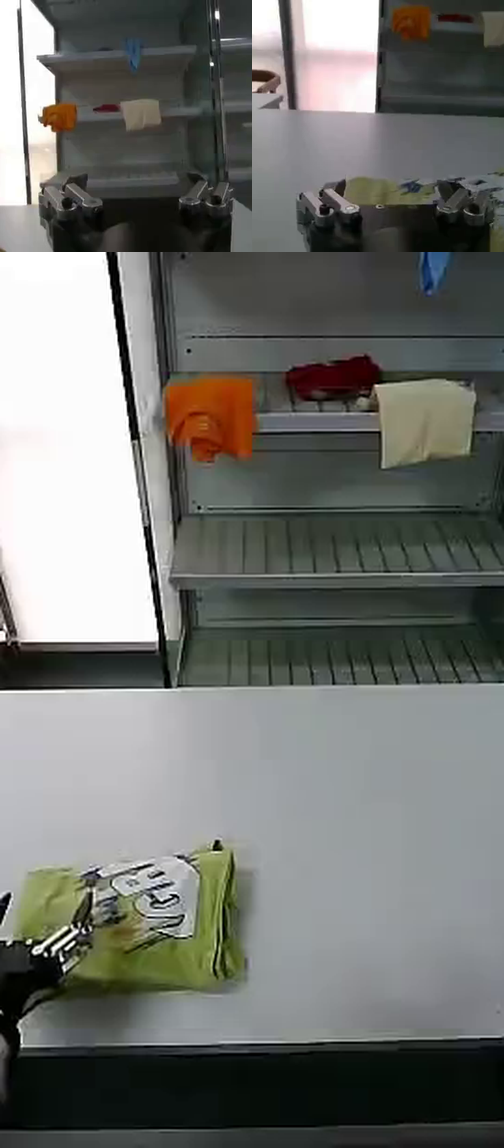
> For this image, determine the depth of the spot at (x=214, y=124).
1.09 m
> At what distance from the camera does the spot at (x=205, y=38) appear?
1.13 m
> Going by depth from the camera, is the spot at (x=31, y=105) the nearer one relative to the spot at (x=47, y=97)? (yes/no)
yes
